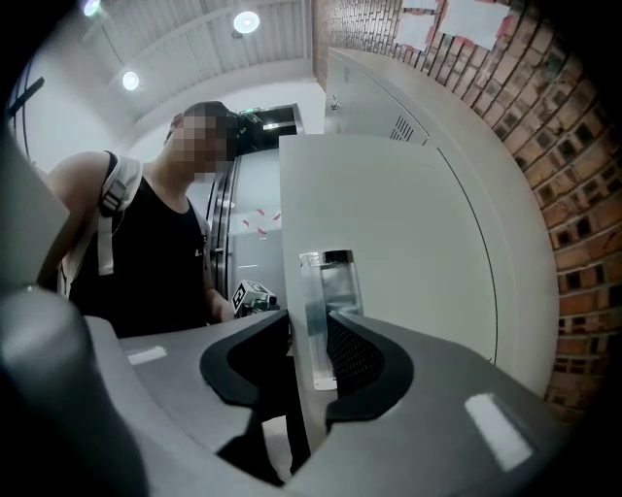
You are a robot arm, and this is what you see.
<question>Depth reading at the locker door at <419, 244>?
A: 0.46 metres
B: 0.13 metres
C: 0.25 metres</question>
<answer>B</answer>
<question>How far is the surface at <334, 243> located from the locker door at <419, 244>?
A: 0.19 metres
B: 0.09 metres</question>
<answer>B</answer>
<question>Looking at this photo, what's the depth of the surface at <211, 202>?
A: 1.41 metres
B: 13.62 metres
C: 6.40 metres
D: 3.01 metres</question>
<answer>A</answer>
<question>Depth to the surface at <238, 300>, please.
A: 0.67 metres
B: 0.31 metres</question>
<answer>B</answer>
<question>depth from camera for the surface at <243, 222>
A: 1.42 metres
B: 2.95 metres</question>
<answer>A</answer>
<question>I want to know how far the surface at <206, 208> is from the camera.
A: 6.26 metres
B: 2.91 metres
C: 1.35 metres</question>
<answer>C</answer>
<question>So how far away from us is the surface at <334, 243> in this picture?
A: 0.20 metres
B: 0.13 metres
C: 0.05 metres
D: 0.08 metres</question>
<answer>B</answer>
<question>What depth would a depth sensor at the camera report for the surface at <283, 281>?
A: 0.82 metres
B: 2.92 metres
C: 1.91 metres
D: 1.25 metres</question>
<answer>D</answer>
